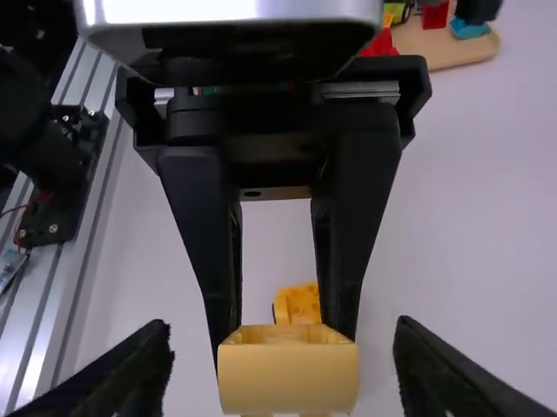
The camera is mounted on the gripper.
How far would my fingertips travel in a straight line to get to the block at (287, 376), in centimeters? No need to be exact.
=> 2
